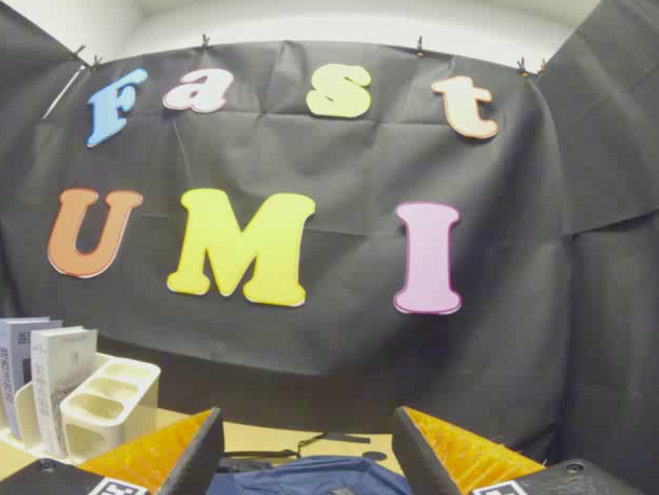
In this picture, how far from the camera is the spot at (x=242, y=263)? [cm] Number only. 81.8
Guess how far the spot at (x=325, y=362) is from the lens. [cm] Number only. 75.2
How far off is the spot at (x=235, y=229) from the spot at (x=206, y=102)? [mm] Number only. 501
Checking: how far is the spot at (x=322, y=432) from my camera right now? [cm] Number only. 72.4
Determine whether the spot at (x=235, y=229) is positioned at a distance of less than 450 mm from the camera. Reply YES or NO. NO
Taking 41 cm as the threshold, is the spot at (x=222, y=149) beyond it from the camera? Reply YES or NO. YES
